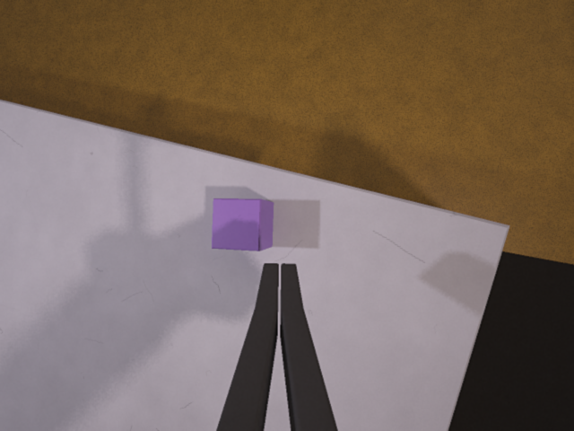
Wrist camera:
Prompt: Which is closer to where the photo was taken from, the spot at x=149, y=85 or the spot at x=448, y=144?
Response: The spot at x=448, y=144

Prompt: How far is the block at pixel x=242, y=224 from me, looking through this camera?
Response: Around 177 mm

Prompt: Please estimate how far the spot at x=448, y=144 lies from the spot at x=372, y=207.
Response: Around 833 mm

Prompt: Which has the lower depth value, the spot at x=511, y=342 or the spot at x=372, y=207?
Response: The spot at x=372, y=207

